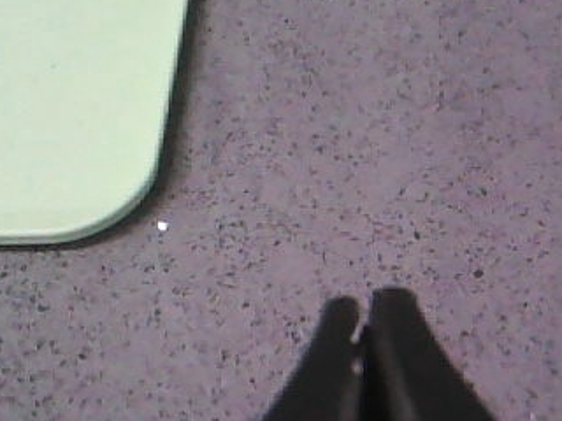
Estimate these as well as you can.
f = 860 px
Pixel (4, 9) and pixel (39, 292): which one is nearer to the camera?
It's pixel (39, 292).
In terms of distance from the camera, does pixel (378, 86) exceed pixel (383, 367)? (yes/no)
yes
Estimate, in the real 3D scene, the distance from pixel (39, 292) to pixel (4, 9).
It comes to 6.2 inches.
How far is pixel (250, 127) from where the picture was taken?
Pixel (250, 127) sits about 14.1 inches away.
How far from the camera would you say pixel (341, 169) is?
Looks like 13.4 inches.
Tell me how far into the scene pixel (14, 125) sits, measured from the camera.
I'd say 14.4 inches.
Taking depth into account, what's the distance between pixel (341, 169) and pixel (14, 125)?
Roughly 5.4 inches in a straight line.
